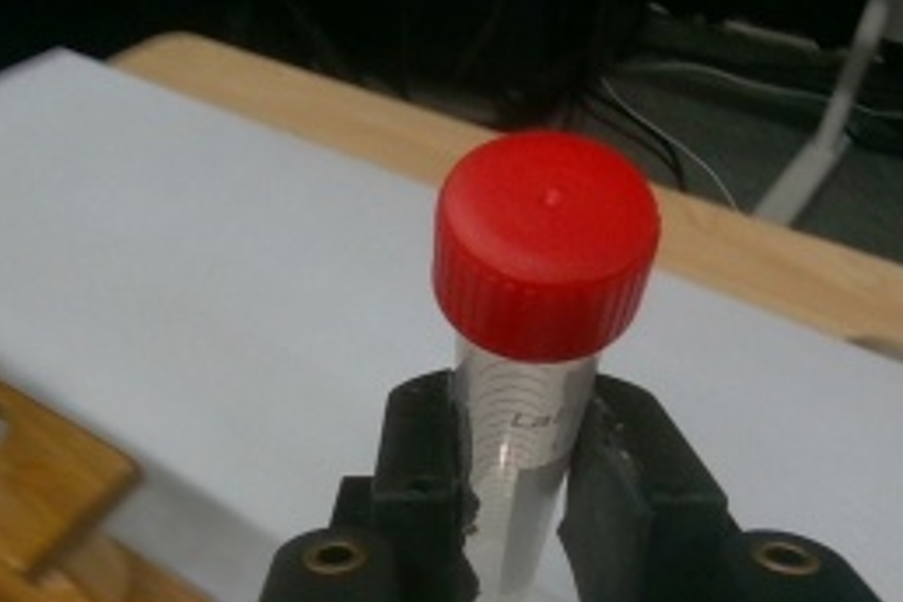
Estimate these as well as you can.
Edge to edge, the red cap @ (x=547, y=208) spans 0.6in.
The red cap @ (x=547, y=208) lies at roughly 2.2in from the camera.
